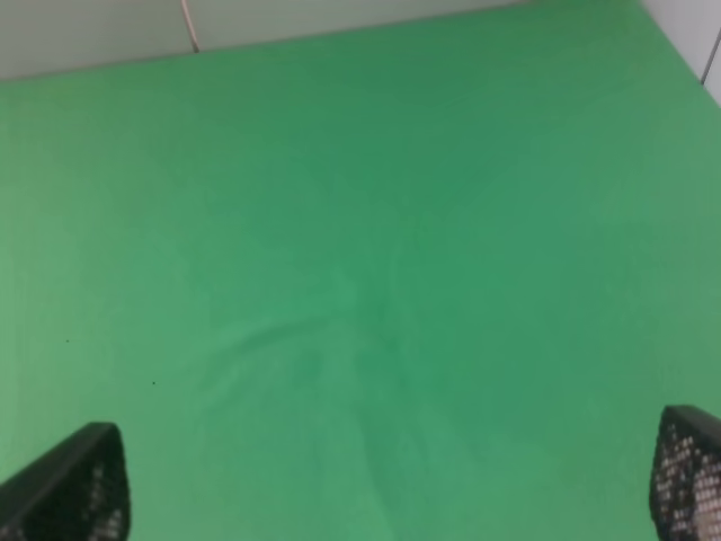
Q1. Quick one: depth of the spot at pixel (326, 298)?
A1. 44.6 centimeters

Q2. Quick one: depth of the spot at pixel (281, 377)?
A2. 41.0 centimeters

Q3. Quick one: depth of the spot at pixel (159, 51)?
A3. 62.1 centimeters

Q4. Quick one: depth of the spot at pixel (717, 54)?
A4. 53.9 centimeters

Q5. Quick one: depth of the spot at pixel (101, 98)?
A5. 61.9 centimeters

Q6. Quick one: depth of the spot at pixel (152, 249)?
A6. 49.1 centimeters

